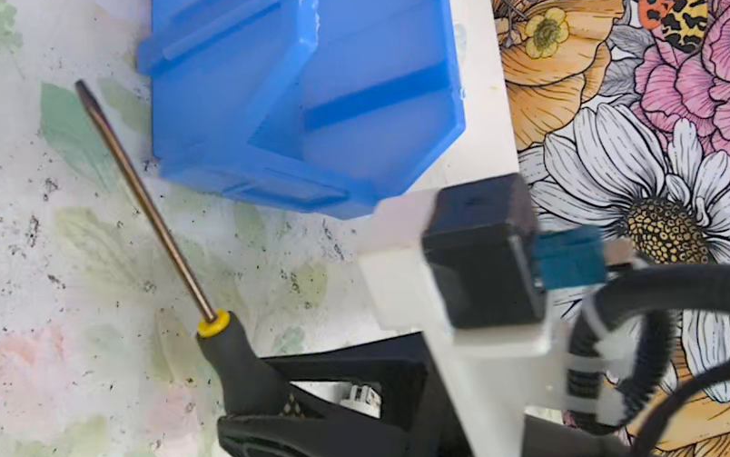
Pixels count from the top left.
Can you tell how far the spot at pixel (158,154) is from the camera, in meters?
0.304 m
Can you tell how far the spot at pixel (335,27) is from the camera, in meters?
0.419 m
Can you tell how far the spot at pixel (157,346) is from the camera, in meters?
0.296 m
